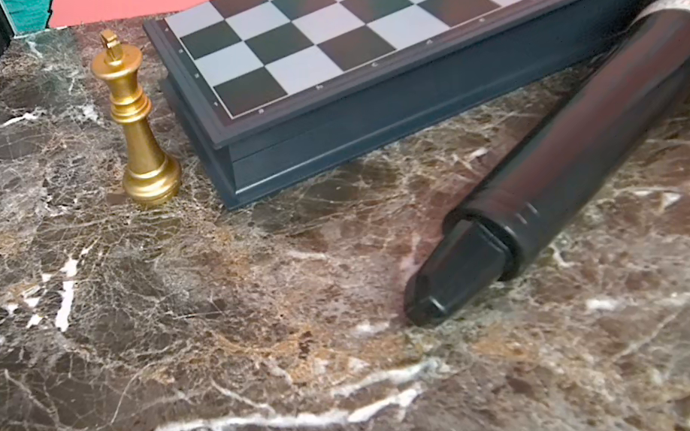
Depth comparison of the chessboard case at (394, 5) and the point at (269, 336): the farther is the chessboard case at (394, 5).
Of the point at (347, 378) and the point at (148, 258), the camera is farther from the point at (148, 258).
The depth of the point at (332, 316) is 20.3 centimetres.
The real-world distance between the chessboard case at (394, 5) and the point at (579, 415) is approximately 19.5 centimetres.
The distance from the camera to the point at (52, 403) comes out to 17.2 centimetres.
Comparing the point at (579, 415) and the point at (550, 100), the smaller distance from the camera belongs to the point at (579, 415).
